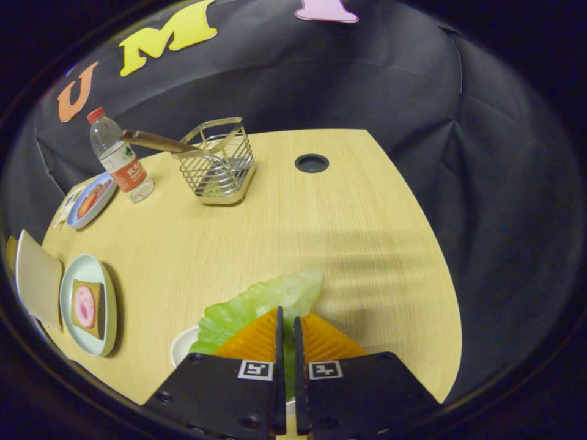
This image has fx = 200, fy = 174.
Find the depth of the spot at pixel (196, 300). Round it.
=> Roughly 17 centimeters
The wooden table at pixel (359, 244) is how far from the camera? Round it.
=> Roughly 21 centimeters
Out of the spot at pixel (436, 280) and the spot at pixel (162, 99), which one is the farther away?
=> The spot at pixel (162, 99)
Which has the lower depth value, the spot at pixel (183, 189) or the spot at pixel (388, 310)?
=> The spot at pixel (388, 310)
What's the distance from my viewpoint to the spot at pixel (282, 93)? Round it.
=> Roughly 43 centimeters
